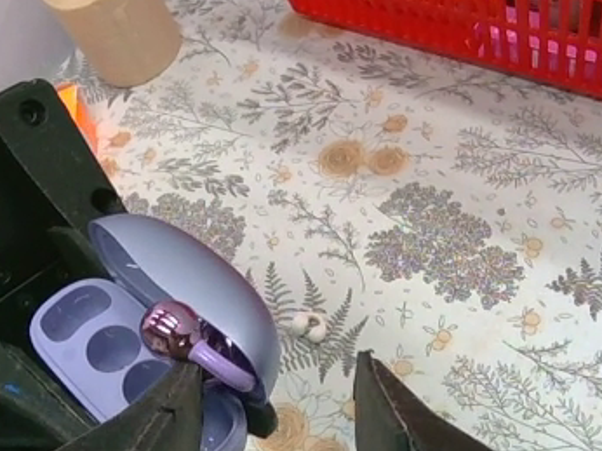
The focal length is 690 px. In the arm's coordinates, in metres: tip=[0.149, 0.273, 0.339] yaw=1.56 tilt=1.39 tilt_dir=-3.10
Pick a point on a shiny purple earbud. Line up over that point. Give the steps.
Shiny purple earbud: at (169, 324)
Spot straight below the gripper: (277, 375)
Error right in the image ≈ -0.019 m
Error up in the image ≈ 0.008 m
Image right, in the arm's axes = (cos(yaw), sin(yaw)) = (cos(1.56), sin(1.56)) = (0.011, 1.000)
Image up, in the arm's axes = (-sin(yaw), cos(yaw)) = (-1.000, 0.011)
Move = error right × image right + error up × image up = -0.019 × (0.011, 1.000) + 0.008 × (-1.000, 0.011) = (-0.008, -0.019) m
Target = tip + move = (0.149, 0.273) + (-0.008, -0.019) = (0.141, 0.254) m
Length of the move = √((-0.008)² + (-0.019)²) = 0.021 m
Lined up before the move (within 0.02 m)? 0.021 ≥ 0.02, so no
